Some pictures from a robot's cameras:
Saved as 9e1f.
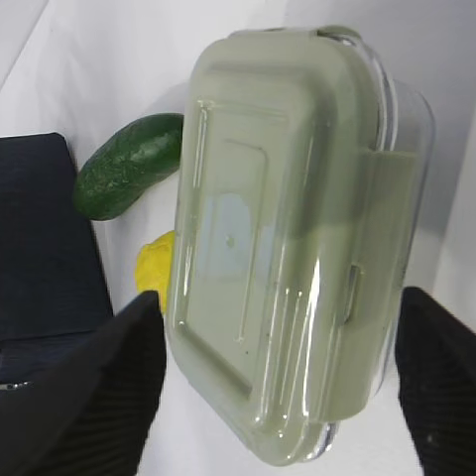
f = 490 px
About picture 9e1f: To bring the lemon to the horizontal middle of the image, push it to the right.
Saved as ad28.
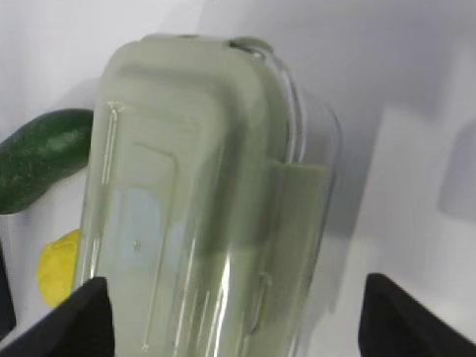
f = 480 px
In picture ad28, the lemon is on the left.
